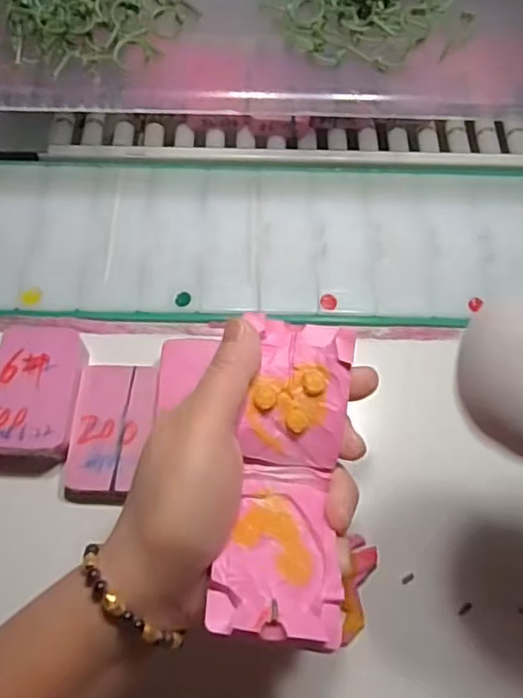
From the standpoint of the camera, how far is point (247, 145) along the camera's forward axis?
451 millimetres

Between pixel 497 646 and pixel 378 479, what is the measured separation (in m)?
0.098

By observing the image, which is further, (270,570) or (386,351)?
(386,351)

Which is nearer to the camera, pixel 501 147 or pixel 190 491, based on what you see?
pixel 190 491

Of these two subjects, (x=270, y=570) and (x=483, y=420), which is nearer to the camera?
(x=483, y=420)

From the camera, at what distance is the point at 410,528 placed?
0.355m

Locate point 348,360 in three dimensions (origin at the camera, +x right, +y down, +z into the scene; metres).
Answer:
(0.041, 0.004, 0.293)

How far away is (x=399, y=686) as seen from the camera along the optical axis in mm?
334

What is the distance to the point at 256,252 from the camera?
40.8cm

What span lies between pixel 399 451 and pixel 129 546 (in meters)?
0.178

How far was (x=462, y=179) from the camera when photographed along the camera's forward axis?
430mm

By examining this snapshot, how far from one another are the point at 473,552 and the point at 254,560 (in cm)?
14.8

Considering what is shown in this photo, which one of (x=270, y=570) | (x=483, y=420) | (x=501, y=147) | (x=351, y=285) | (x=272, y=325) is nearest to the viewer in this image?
(x=483, y=420)

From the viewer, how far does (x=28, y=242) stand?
40.6 centimetres

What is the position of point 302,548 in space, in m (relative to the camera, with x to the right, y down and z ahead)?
(0.017, 0.083, 0.272)

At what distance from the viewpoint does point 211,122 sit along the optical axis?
441mm

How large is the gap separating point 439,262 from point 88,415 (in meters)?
0.244

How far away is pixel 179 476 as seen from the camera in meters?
0.246

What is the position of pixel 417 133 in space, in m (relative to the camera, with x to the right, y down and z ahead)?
(0.120, -0.167, 0.457)

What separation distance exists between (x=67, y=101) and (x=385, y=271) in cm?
22.5

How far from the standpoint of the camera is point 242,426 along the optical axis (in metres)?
0.283

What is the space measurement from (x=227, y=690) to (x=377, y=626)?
0.272 ft

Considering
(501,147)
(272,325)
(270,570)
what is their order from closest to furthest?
1. (270,570)
2. (272,325)
3. (501,147)
